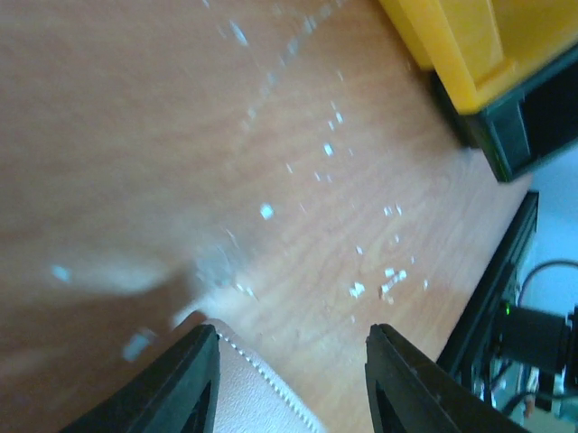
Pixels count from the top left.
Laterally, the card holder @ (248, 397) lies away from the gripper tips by 1.3 centimeters to the left.
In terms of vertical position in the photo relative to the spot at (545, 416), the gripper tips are further up.
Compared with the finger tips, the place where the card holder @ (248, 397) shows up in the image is lower.
